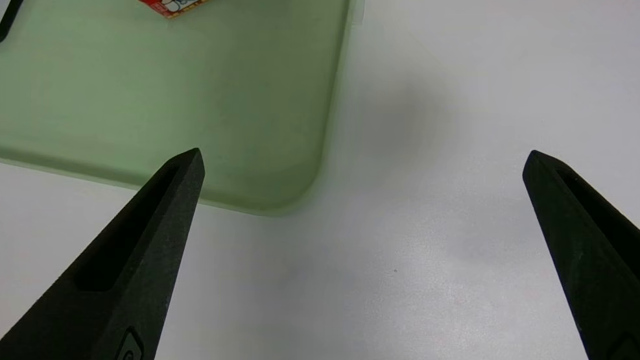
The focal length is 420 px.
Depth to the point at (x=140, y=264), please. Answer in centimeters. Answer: roughly 7.8 centimeters
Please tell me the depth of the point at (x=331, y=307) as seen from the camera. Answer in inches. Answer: roughly 9.3 inches
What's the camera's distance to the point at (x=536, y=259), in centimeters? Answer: roughly 21.9 centimeters
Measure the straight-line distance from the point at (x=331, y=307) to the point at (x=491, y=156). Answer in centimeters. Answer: roughly 12.0 centimeters
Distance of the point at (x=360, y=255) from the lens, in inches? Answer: roughly 9.1 inches
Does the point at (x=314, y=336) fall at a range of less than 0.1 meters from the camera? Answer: no
